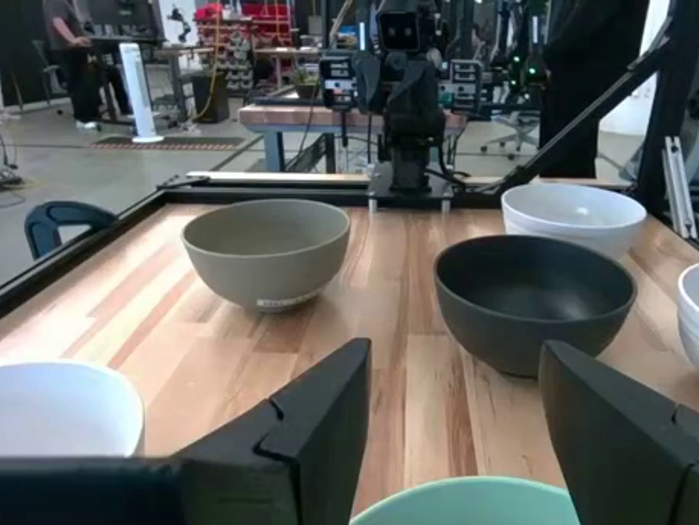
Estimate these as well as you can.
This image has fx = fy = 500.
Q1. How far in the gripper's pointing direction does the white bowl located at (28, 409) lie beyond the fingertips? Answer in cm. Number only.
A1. 12.6

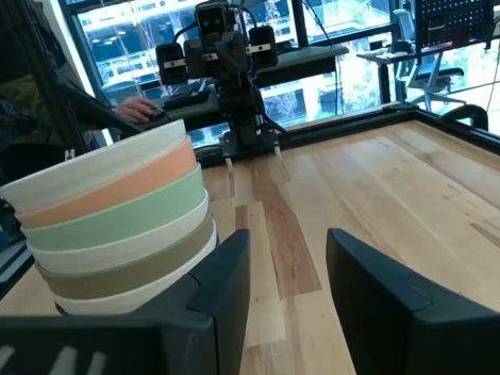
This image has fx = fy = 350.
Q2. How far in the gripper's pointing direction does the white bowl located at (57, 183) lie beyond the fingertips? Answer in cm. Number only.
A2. 11.0

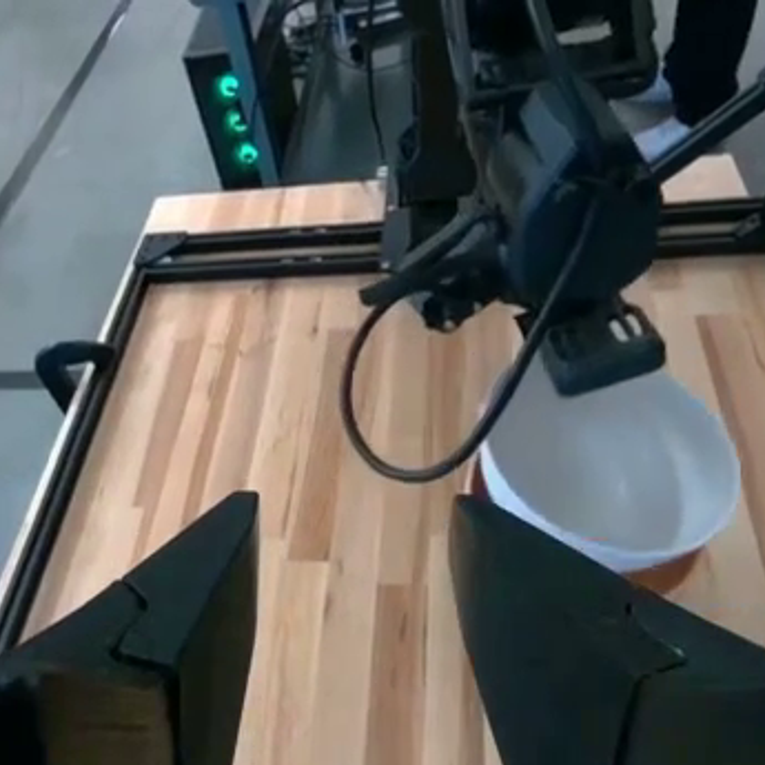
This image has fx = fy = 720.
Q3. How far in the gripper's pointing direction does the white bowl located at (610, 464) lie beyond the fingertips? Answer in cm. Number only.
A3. 33.9

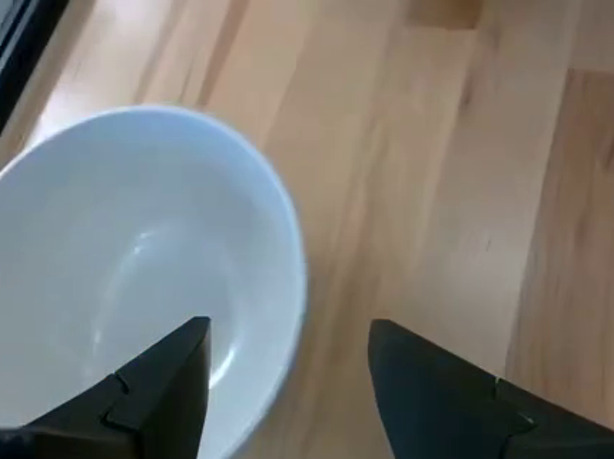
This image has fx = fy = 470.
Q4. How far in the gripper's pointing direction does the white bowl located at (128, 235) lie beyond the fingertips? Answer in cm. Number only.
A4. 13.4

